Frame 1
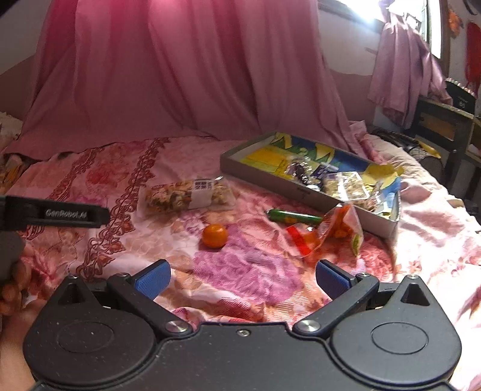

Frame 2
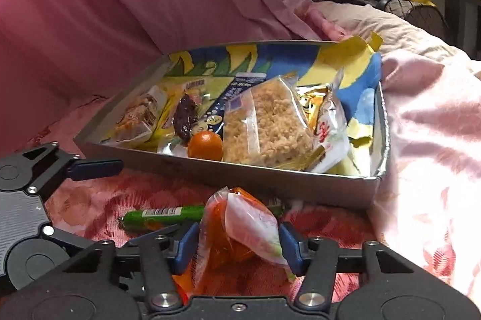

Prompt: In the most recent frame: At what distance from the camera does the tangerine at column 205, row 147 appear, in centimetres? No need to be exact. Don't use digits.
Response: Twenty centimetres.

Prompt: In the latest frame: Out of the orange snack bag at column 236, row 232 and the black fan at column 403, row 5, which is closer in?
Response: The orange snack bag.

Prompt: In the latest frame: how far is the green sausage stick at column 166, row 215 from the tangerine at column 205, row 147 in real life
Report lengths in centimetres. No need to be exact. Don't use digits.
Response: Six centimetres.

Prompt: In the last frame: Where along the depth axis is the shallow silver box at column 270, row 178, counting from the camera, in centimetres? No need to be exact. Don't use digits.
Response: Seventeen centimetres.

